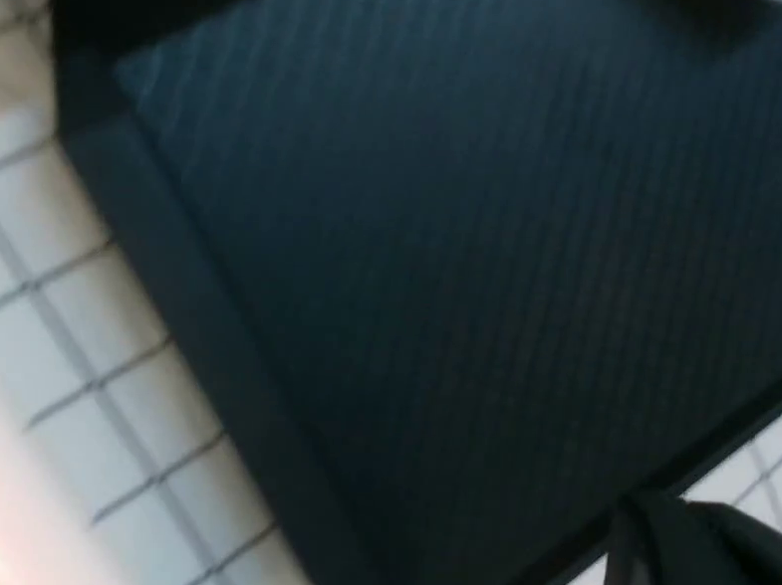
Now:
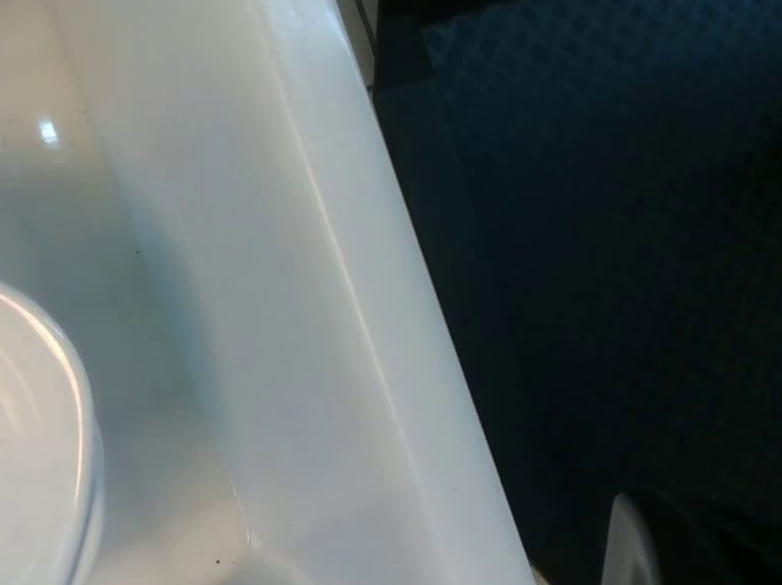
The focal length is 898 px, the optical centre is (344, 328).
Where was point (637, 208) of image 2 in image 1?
[405, 214]
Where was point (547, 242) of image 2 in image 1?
[309, 268]
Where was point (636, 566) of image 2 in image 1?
on the gripper
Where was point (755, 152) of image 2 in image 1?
[527, 131]
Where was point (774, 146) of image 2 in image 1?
[546, 121]
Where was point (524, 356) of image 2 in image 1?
[304, 395]
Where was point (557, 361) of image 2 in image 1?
[342, 393]
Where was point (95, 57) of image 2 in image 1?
out of view
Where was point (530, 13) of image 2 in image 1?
[247, 24]
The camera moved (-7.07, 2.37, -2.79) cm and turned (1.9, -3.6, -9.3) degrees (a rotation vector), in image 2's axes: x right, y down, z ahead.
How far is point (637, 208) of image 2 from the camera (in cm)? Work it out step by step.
Match in image 1: (405, 214)
Lens distortion: small
With the camera's turn undone = (405, 214) rotated by (-1.9, 3.6, 9.3) degrees = (477, 259)
Shift in x = 477 - 637 = -160 px
Pixels from centre = 477 - 344 = 133 px
Depth = (focal length * move right - pixels from centre * move ahead) / shift = (898 * (-7.07) - 133 * (-2.79)) / (-160) = (-6348.86 - (-371.07)) / (-160) = -5977.79 / (-160) = 37.4 cm
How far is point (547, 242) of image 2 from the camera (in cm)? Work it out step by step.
Match in image 1: (309, 268)
Lens distortion: small
With the camera's turn undone = (309, 268) rotated by (-1.9, 3.6, 9.3) degrees = (373, 297)
Shift in x = 373 - 547 = -174 px
Pixels from centre = 373 - 344 = 29 px
Depth = (focal length * move right - pixels from centre * move ahead) / shift = (898 * (-7.07) - 29 * (-2.79)) / (-174) = (-6348.86 - (-80.91)) / (-174) = -6267.95 / (-174) = 36.0 cm
